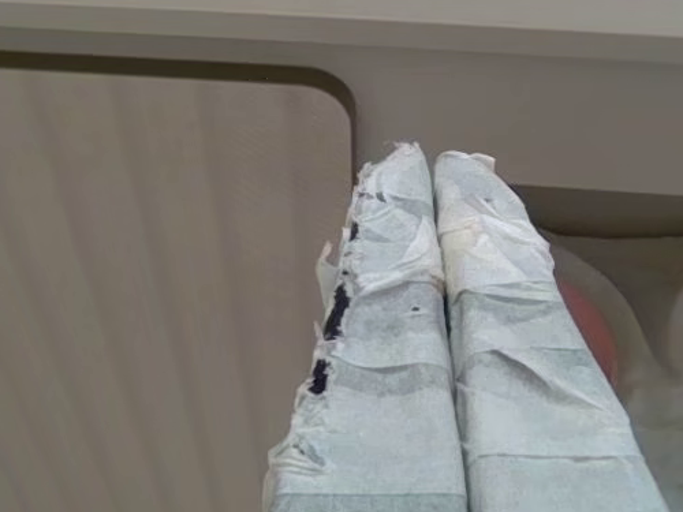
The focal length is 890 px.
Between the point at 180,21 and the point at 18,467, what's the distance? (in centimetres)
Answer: 47.9cm.
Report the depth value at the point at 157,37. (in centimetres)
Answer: 43.4cm.
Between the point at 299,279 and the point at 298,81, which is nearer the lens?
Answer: The point at 298,81.
